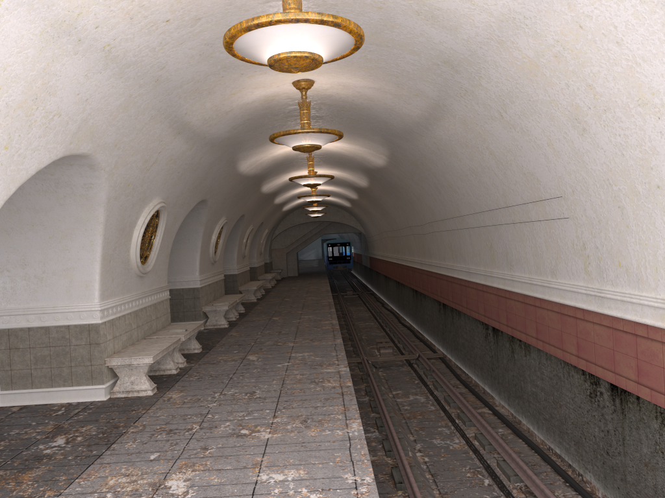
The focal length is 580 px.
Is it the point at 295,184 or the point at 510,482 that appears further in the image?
the point at 295,184

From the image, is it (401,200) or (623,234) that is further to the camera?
(401,200)

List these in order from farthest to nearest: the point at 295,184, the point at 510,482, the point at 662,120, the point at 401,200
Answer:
the point at 295,184 → the point at 401,200 → the point at 510,482 → the point at 662,120

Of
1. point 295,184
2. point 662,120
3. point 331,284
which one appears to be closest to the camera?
point 662,120

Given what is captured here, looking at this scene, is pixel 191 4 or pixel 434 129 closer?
pixel 191 4

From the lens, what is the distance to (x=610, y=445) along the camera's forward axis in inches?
234

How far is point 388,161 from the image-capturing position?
487 inches

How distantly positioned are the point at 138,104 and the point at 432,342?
11.4m

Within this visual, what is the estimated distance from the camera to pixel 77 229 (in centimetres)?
707

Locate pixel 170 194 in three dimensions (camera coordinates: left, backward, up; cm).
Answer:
(262, -930, 88)

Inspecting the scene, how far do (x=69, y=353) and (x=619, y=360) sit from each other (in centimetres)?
629

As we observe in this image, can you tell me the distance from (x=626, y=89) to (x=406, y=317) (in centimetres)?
1640

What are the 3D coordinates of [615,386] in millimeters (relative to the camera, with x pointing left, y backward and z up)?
(-2830, -5750, -1378)

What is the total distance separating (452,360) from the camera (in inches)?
518

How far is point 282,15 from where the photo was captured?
362cm

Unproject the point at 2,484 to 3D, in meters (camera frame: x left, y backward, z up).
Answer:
(2.69, -4.69, -1.92)

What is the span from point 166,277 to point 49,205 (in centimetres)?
378

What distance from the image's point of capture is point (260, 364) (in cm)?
890

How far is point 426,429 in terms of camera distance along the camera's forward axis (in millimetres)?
8898

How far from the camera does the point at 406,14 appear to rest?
5231mm

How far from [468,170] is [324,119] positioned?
2891 millimetres

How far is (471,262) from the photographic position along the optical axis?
1058 centimetres

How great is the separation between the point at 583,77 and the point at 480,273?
18.8 feet
